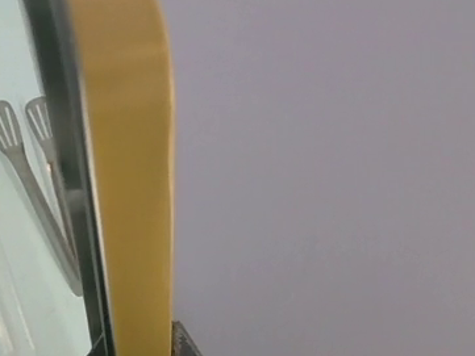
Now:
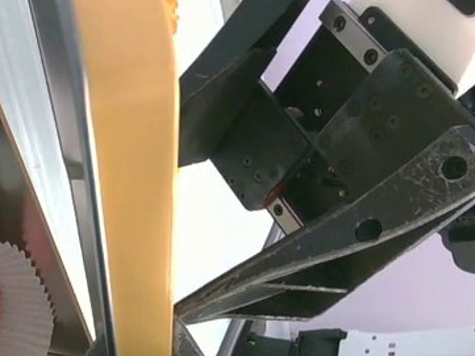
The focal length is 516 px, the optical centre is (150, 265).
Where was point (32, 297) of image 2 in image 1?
out of view
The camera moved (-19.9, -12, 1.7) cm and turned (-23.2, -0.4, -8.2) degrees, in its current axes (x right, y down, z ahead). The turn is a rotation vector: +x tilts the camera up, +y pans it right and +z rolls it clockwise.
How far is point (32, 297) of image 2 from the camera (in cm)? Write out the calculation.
In image 1: out of view, so can't triangulate
Depth ≈ 24.7 cm
